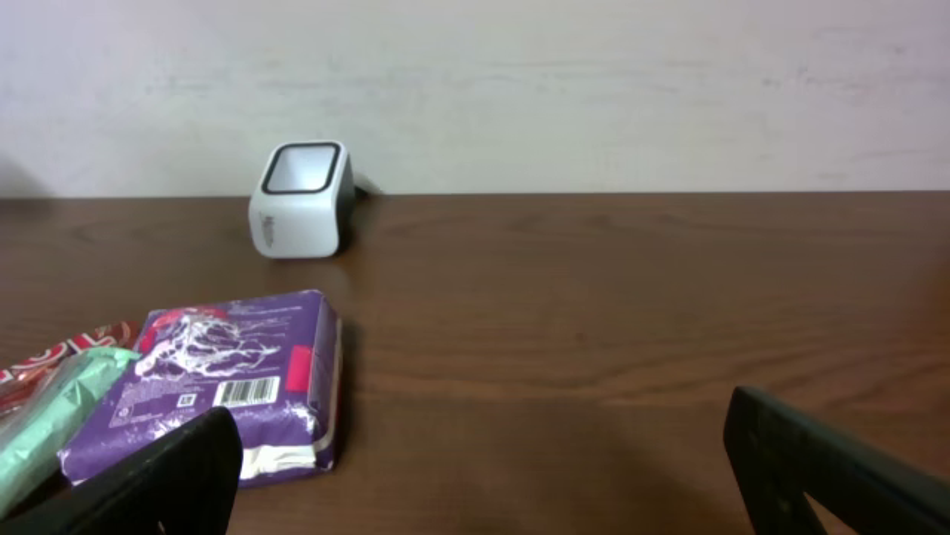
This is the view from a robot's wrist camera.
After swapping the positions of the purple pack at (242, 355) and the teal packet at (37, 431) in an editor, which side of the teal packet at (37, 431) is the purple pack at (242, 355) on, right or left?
left

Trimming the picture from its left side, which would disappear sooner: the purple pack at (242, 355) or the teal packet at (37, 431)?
the teal packet

